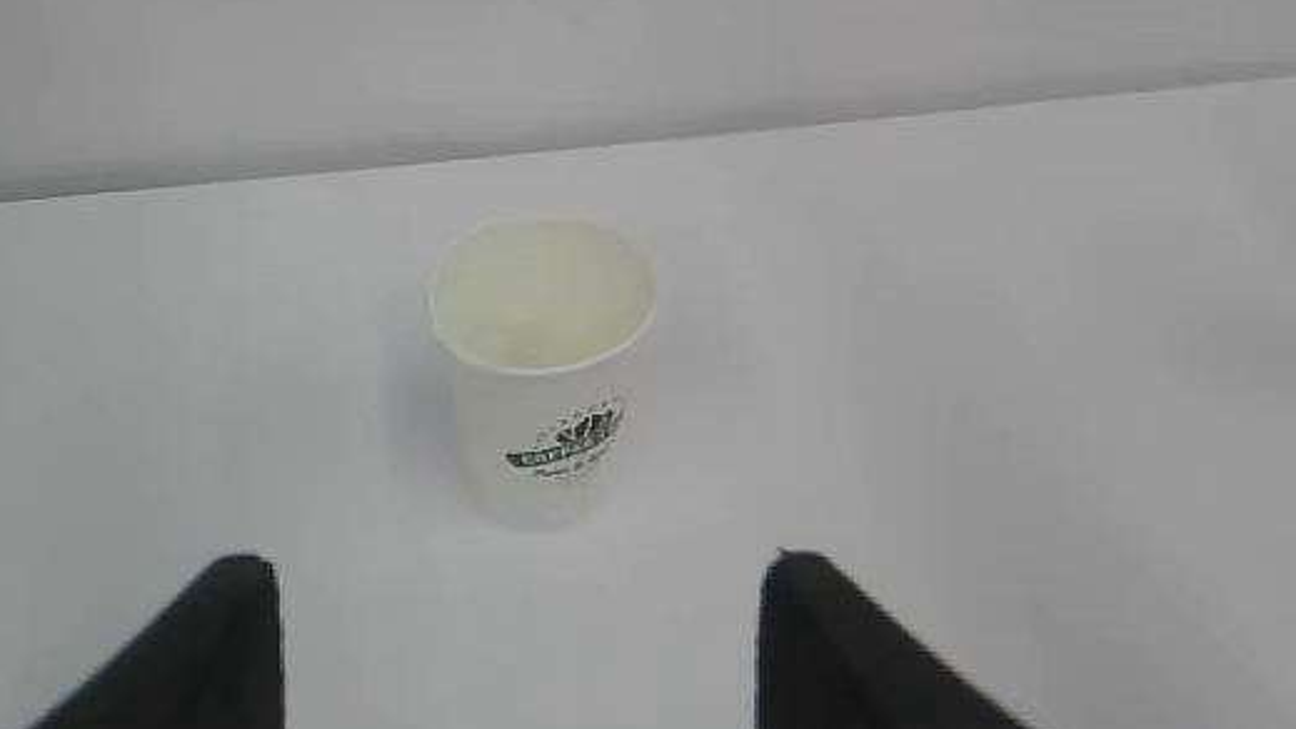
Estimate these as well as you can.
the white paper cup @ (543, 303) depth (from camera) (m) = 0.522
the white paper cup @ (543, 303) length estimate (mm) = 131
